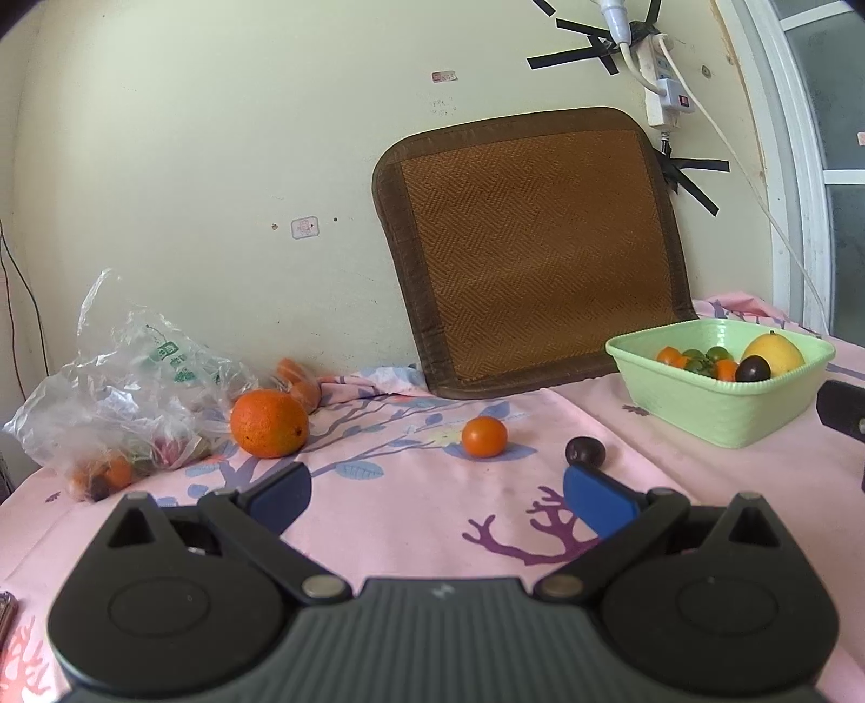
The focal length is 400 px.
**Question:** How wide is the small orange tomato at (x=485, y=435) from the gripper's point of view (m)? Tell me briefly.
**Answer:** Measured across, the small orange tomato at (x=485, y=435) comes to 0.033m.

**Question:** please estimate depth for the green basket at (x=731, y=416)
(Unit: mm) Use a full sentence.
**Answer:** Along the camera's viewing axis, the green basket at (x=731, y=416) is 209mm out.

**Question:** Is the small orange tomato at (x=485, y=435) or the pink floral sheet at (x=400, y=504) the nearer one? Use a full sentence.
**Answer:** In this photo, of the small orange tomato at (x=485, y=435) and the pink floral sheet at (x=400, y=504), the one closer to the camera is the pink floral sheet.

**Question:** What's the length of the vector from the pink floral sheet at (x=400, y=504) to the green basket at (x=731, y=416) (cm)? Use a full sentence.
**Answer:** The straight-line distance between the pink floral sheet at (x=400, y=504) and the green basket at (x=731, y=416) is 22.1cm.

